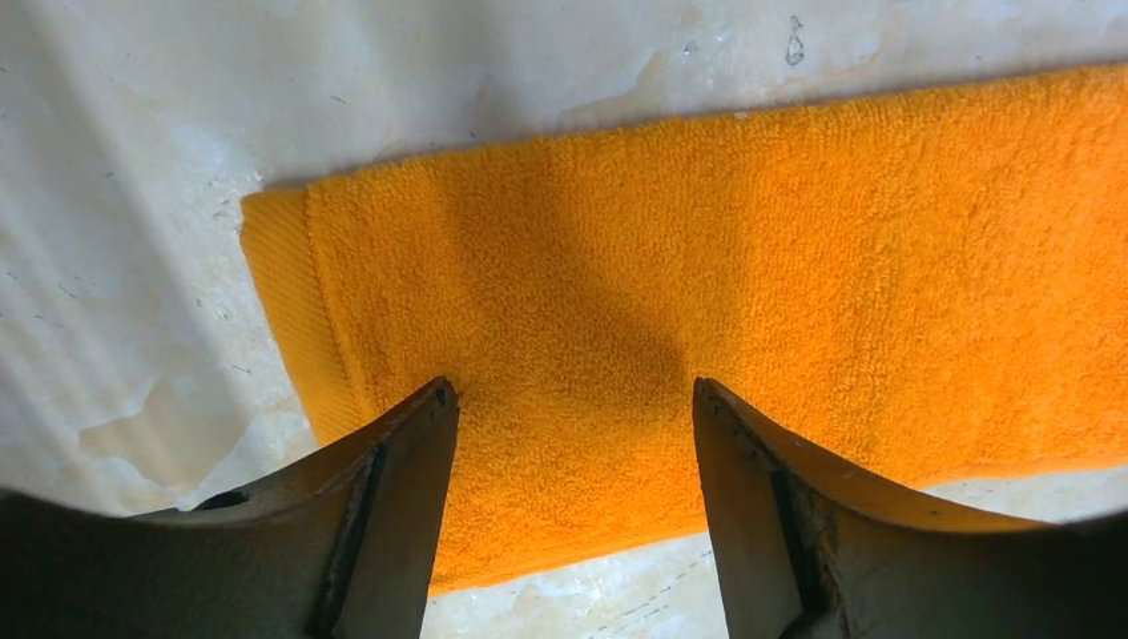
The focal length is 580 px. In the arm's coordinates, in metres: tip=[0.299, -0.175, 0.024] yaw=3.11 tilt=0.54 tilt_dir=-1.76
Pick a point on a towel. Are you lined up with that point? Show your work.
Towel: at (851, 256)
Where the gripper would land: (571, 382)
Offset right in the image ≈ 0.075 m
Offset up in the image ≈ 0.034 m
Image right, in the arm's axes = (cos(yaw), sin(yaw)) = (cos(3.11), sin(3.11)) = (-1.000, 0.032)
Image up, in the arm's axes = (-sin(yaw), cos(yaw)) = (-0.032, -1.000)
Move = offset right · image right + offset up · image up = 0.075 · (-1.000, 0.032) + 0.034 · (-0.032, -1.000) = (-0.076, -0.032) m
New position = tip + move = (0.299, -0.175) + (-0.076, -0.032) = (0.223, -0.207) m
Length of the move = √((-0.076)² + (-0.032)²) = 0.082 m
Lined up (within 0.02 m)? 0.082 ≥ 0.02, so no
